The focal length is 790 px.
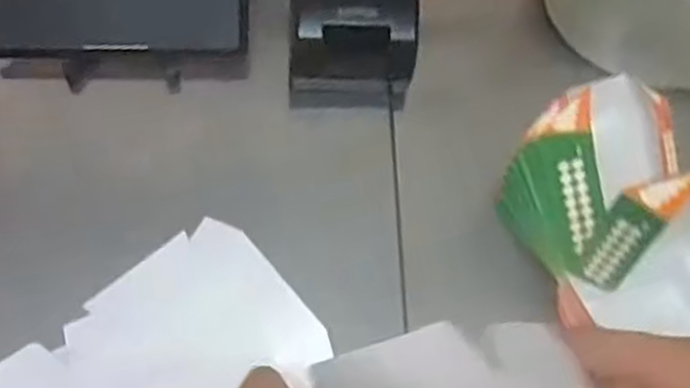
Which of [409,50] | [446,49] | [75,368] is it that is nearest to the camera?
[75,368]

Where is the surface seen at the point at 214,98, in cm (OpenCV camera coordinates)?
(-13.2, -9.3, 78.0)

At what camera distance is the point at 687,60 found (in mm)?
734

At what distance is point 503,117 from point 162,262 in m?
0.511

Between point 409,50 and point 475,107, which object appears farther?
point 475,107

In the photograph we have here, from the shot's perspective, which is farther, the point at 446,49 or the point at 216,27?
the point at 446,49

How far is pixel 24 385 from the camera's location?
1.898 feet

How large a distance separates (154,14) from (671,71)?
46.6 cm

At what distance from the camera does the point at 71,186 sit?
76.9 cm

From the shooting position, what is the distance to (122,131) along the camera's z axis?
769 mm

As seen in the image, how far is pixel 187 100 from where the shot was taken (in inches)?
30.35

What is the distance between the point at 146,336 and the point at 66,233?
21.3cm

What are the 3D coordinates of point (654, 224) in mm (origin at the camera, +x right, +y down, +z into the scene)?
(195, 23, 550)

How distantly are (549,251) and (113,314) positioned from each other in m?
0.352

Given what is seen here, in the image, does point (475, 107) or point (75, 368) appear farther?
point (475, 107)

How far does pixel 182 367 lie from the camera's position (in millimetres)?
607

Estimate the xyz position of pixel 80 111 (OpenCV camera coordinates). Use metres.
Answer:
(-0.262, -0.082, 0.757)

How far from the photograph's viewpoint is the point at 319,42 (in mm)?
731

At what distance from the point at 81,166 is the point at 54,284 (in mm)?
124

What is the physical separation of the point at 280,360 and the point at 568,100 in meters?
0.294

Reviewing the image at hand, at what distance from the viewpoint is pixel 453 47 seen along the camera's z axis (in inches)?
38.38

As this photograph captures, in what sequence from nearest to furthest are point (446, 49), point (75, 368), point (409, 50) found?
point (75, 368)
point (409, 50)
point (446, 49)

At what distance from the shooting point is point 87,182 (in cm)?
77.1
